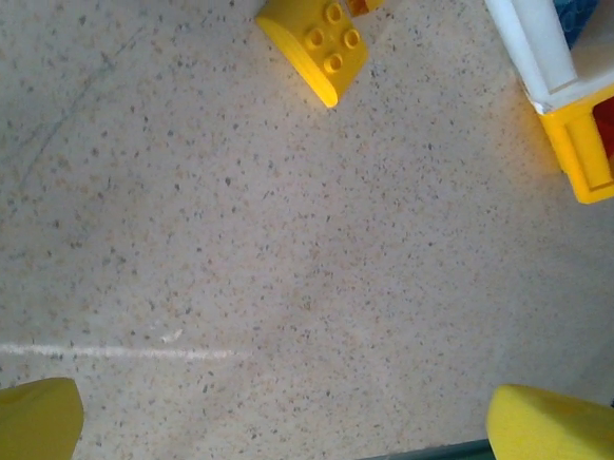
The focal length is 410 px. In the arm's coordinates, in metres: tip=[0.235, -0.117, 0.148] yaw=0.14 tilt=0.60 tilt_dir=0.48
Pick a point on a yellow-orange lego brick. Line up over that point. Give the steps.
Yellow-orange lego brick: pixel (313, 32)
Going straight down, the gripper lands at: (136, 256)
Gap right in the image ≈ 0.088 m
Gap up in the image ≈ 0.107 m
Image right, in the arm's axes = (cos(yaw), sin(yaw)) = (cos(0.14), sin(0.14)) = (0.990, 0.140)
Image up, in the arm's axes = (-sin(yaw), cos(yaw)) = (-0.140, 0.990)
Move = gap right × image right + gap up × image up = 0.088 × (0.990, 0.140) + 0.107 × (-0.140, 0.990) = (0.072, 0.118) m
Target = tip + move = (0.235, -0.117) + (0.072, 0.118) = (0.307, 0.001) m
Distance to move = √(0.072² + 0.118²) = 0.138 m
Lined up before the move (within 0.02 m)? 0.138 ≥ 0.02, so no
